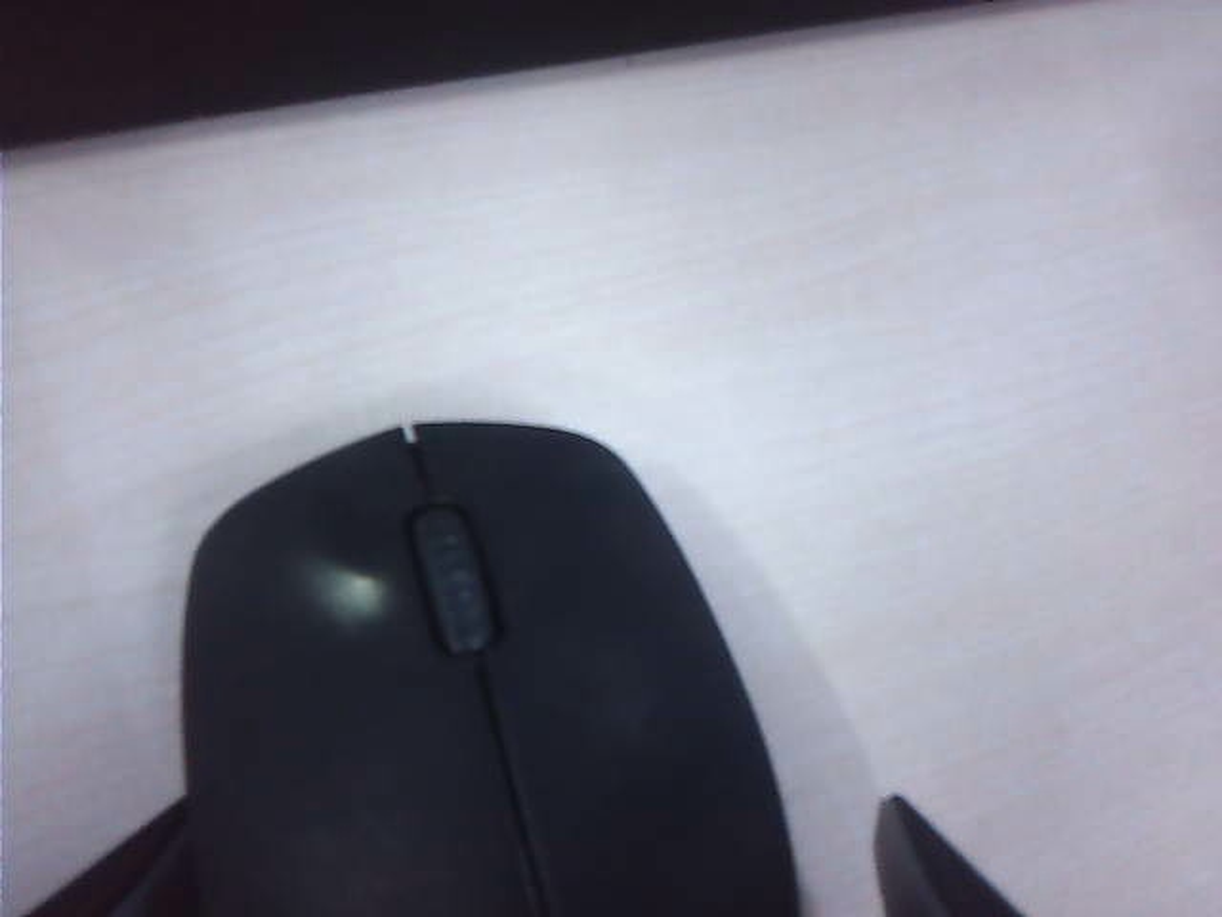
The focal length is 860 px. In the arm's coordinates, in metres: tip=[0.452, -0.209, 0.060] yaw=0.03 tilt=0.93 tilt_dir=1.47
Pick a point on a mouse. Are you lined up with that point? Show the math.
Mouse: at (480, 709)
Going straight down, the gripper lands at: (542, 808)
Gap right in the picture ≈ -0.008 m
Gap up in the picture ≈ 0.009 m
Picture right, in the arm's axes = (cos(yaw), sin(yaw)) = (cos(0.03), sin(0.03)) = (1.000, 0.030)
Picture up, in the arm's axes = (-sin(yaw), cos(yaw)) = (-0.030, 1.000)
Move = gap right × picture right + gap up × picture up = -0.008 × (1.000, 0.030) + 0.009 × (-0.030, 1.000) = (-0.008, 0.009) m
New position = tip + move = (0.452, -0.209) + (-0.008, 0.009) = (0.444, -0.200) m
Length of the move = √((-0.008)² + 0.009²) = 0.012 m
Lined up (within 0.02 m)? 0.012 < 0.02, so yes
